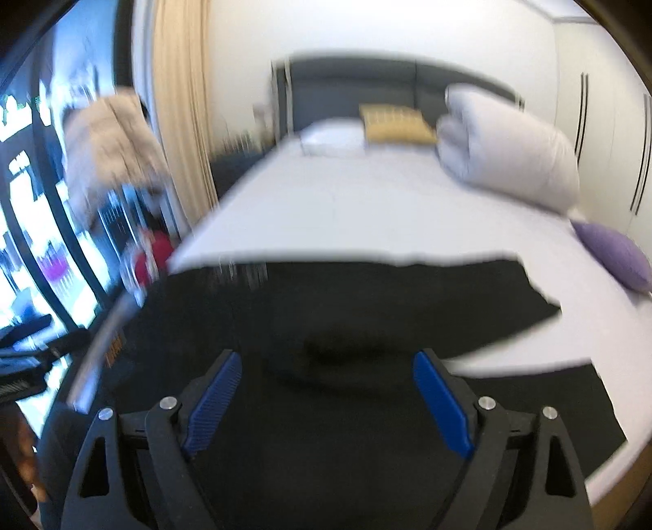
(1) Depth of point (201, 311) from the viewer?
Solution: around 33 cm
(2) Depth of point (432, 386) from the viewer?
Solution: around 9 cm
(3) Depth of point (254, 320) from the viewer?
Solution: around 32 cm
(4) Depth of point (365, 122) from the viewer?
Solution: around 120 cm
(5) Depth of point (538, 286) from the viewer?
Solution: around 39 cm
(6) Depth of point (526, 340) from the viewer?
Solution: around 30 cm
